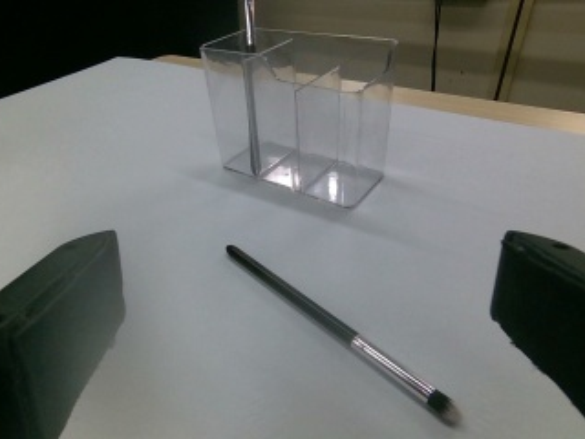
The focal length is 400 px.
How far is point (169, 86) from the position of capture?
516 millimetres

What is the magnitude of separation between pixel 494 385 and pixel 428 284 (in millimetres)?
61

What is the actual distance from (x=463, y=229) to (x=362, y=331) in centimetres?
10.5

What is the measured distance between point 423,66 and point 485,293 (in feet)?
4.502

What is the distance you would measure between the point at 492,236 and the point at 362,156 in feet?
0.310

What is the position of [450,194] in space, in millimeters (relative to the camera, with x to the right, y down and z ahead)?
(112, -18, 289)

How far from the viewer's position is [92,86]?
21.41 inches

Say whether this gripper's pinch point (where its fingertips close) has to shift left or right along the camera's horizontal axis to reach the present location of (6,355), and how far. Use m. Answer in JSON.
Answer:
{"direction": "left", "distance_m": 0.043}

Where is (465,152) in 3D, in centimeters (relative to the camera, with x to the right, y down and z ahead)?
(14.2, -5.5, 33.5)

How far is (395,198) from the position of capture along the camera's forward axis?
29.0cm

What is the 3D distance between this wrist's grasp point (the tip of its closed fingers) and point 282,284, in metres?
0.114

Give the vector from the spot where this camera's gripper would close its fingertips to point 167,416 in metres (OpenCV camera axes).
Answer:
(-0.058, 0.080, 0.058)

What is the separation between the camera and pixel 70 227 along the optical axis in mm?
284

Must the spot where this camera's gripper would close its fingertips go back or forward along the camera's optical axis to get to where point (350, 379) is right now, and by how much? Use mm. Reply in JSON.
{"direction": "forward", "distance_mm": 68}

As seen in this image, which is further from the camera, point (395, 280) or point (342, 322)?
point (395, 280)

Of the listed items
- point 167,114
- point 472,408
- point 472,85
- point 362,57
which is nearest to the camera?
point 472,408

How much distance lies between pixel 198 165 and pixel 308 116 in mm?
130

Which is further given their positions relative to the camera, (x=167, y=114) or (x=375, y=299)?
(x=167, y=114)

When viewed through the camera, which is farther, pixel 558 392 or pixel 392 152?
pixel 392 152

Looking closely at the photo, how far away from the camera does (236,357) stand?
193mm

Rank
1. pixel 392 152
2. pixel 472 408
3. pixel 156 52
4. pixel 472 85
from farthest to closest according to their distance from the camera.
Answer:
pixel 472 85
pixel 156 52
pixel 392 152
pixel 472 408

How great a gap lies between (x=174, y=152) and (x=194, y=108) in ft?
0.338

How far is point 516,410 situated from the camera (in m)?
0.167

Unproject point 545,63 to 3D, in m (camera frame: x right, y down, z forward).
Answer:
(0.758, -0.470, 1.224)

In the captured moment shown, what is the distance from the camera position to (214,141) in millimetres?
382

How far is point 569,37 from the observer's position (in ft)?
3.803

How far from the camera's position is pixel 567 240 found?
245 mm
